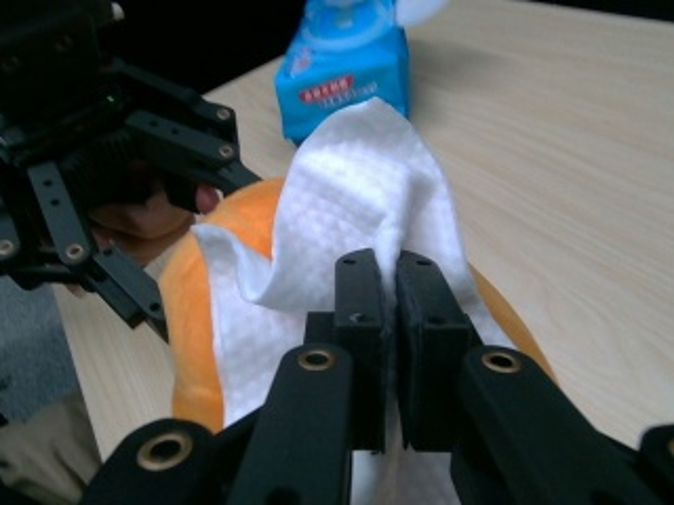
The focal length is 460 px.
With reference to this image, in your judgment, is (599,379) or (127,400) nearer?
(599,379)

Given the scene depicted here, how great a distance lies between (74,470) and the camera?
13.48 inches

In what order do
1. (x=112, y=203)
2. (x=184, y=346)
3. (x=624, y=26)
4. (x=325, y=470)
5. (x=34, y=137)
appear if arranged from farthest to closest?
(x=624, y=26) → (x=112, y=203) → (x=34, y=137) → (x=184, y=346) → (x=325, y=470)

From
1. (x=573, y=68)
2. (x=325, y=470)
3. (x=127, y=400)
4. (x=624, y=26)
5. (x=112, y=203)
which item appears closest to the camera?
(x=325, y=470)

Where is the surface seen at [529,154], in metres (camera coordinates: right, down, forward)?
(0.148, -0.075, 0.351)

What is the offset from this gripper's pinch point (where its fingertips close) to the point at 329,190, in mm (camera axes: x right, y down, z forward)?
(-11, -24, 13)

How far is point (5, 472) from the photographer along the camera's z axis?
1.158ft

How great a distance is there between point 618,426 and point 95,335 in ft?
1.03

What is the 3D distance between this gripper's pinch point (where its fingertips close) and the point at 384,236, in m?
0.01

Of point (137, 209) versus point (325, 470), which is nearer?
point (325, 470)

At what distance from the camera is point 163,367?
0.28 m

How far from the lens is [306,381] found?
0.06 metres

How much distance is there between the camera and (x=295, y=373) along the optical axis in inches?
2.56

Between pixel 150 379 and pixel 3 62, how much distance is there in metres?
0.19

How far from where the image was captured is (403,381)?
0.269 feet

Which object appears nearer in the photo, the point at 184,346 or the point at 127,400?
the point at 184,346

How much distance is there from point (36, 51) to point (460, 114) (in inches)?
13.15

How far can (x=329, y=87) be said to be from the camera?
0.38m

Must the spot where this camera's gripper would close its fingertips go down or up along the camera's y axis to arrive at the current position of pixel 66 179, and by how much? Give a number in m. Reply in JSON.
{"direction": "up", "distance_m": 0.035}

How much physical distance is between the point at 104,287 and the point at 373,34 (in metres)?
0.34

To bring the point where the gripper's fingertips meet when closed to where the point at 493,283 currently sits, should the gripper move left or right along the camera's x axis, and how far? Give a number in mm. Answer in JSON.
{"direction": "right", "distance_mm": 85}

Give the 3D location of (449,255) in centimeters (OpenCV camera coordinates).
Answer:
(3.1, 0.1, 12.5)

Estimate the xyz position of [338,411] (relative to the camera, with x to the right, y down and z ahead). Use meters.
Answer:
(0.000, 0.020, 0.057)

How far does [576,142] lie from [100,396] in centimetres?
37.7

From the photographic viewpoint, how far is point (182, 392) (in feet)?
0.40

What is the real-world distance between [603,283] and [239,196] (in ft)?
0.71

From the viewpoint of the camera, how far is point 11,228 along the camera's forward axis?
0.16 m
